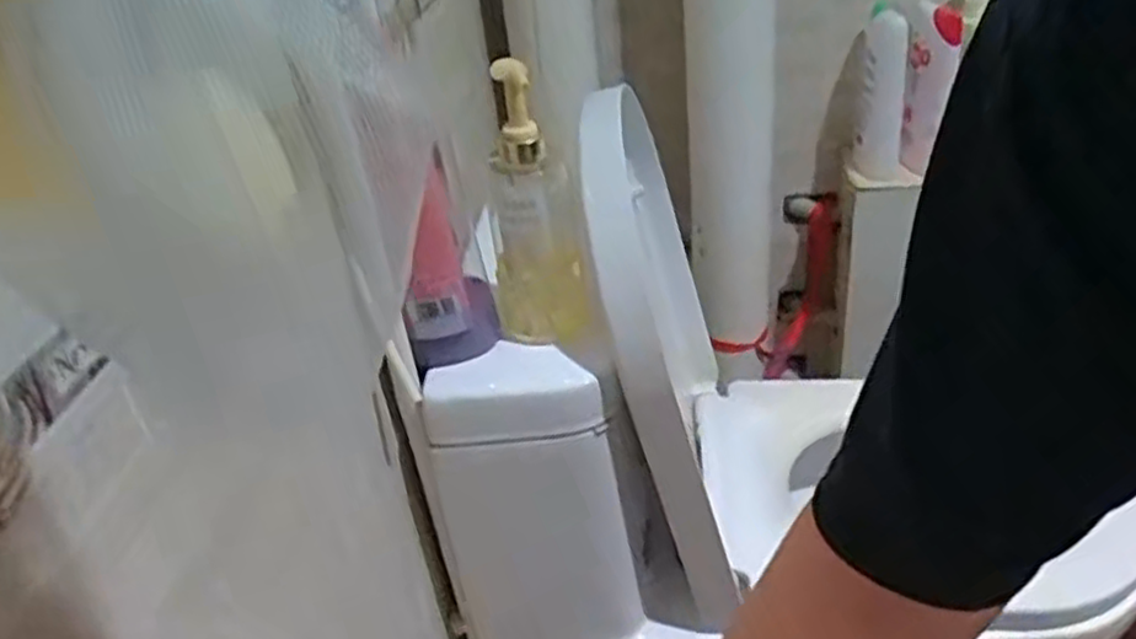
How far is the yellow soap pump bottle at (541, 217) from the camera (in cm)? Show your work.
Edges: (512, 56), (545, 344)
Real size ≈ 22.1 cm
Apparent size = √((545 - 512)² + (344 - 56)²) = 290 px
Focal length ≈ 860 px
Depth = focal length × real size / apparent size = 860 × 22.1 / 290 = 65.5 cm
